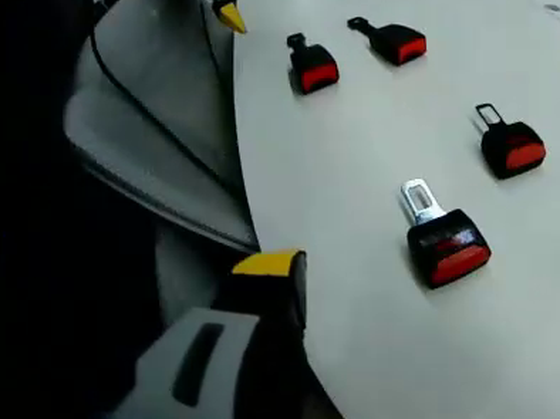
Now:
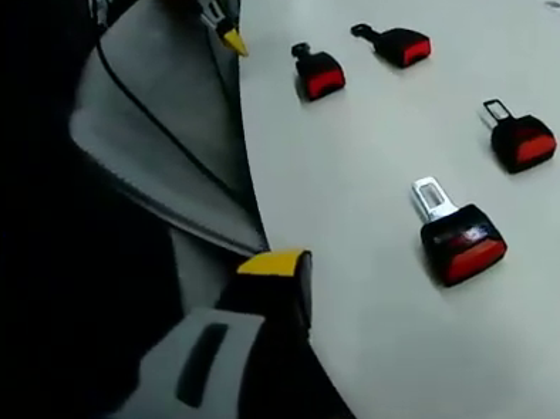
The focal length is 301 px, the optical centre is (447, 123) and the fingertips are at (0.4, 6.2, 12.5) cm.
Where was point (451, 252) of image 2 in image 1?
[436, 256]
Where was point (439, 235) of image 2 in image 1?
[426, 238]
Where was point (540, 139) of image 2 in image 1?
[530, 147]
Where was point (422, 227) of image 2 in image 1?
[409, 230]
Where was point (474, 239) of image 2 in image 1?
[459, 244]
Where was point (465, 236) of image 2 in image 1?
[451, 241]
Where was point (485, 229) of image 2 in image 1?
[471, 235]
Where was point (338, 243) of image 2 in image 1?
[329, 241]
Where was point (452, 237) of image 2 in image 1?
[438, 241]
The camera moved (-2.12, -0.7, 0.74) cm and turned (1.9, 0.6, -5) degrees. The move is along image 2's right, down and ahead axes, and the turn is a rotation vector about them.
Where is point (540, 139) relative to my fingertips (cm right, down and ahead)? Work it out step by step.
Match in image 1: (530, 147)
Lens distortion: too large to triangulate
Depth by eye ~ 26.2 cm
Right of the camera ~ 8.4 cm
Down from the camera ~ 1.4 cm
Offset = (right, down, depth) - fingertips = (8.4, 1.4, 26.2) - (0.4, 6.2, 12.5) = (8.0, -4.8, 13.7) cm
If I closed now, would that point be between the fingertips? no
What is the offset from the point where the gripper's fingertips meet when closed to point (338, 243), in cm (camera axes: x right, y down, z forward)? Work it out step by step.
Match in image 1: (329, 241)
Lens distortion: too large to triangulate
Depth by eye ~ 21.0 cm
Right of the camera ~ -8.5 cm
Down from the camera ~ 9.3 cm
Offset = (right, down, depth) - fingertips = (-8.5, 9.3, 21.0) - (0.4, 6.2, 12.5) = (-8.9, 3.1, 8.5) cm
If I closed now, would that point be between the fingertips? no
